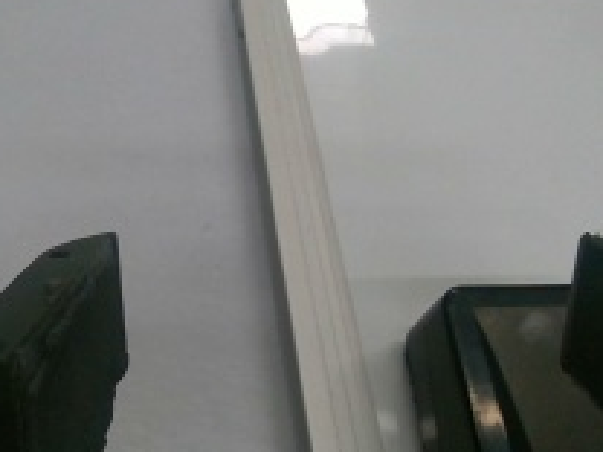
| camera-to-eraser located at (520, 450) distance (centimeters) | 12.4 |
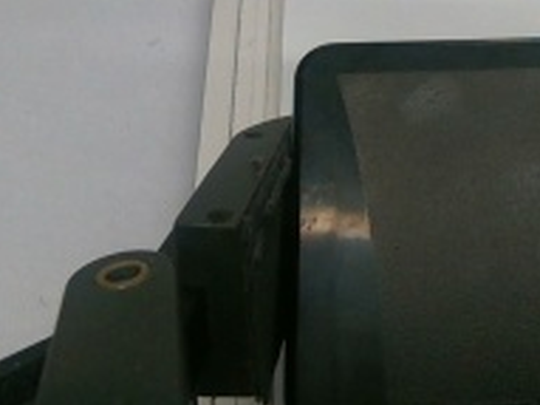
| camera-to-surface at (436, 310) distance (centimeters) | 7.6 |
